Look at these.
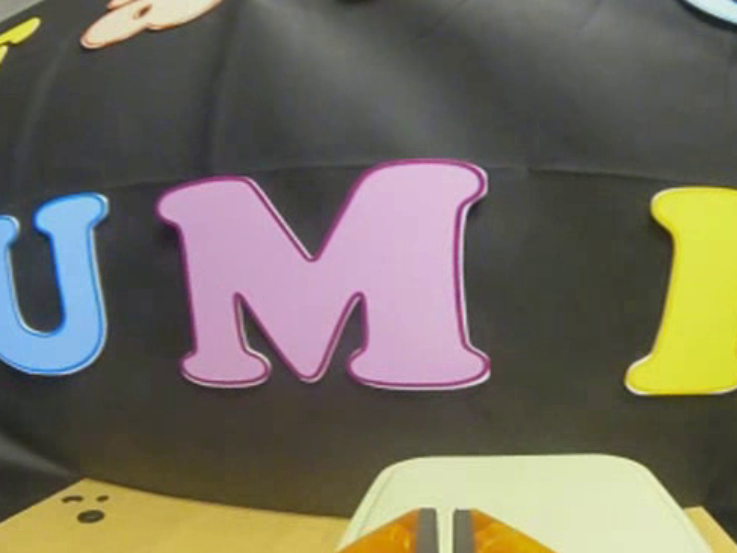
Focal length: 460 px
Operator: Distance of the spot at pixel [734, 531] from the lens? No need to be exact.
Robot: 17 in.
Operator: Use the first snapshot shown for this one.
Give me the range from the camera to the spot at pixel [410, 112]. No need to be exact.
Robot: 17 in.
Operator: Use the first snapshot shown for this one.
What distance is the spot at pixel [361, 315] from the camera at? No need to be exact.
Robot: 19 in.
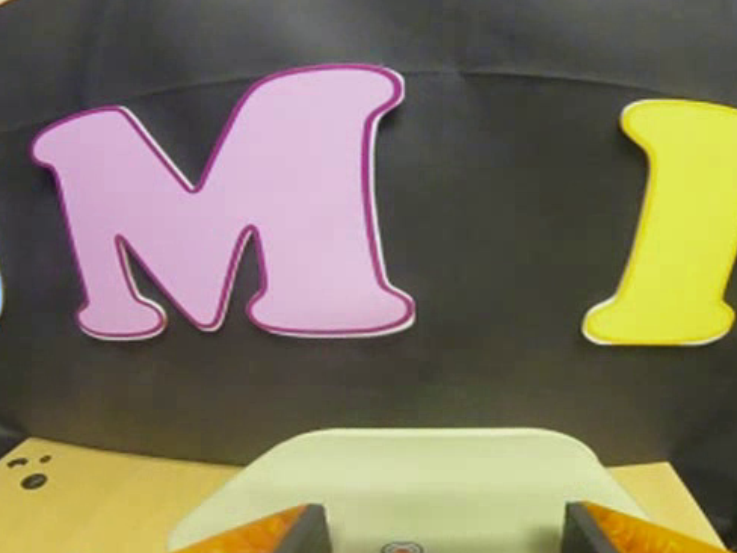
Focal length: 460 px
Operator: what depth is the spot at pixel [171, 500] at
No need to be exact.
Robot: 22 in.
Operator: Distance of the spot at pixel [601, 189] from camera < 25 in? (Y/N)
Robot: Y.
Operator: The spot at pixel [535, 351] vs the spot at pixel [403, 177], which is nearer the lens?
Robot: The spot at pixel [403, 177].
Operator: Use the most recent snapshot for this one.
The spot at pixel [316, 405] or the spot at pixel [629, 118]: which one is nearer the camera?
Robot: The spot at pixel [629, 118].
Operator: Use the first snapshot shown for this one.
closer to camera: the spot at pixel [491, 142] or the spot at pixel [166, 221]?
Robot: The spot at pixel [491, 142].
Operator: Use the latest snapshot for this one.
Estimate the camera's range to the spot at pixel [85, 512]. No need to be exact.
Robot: 20 in.
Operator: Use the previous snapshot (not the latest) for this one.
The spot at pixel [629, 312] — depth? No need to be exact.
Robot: 17 in.
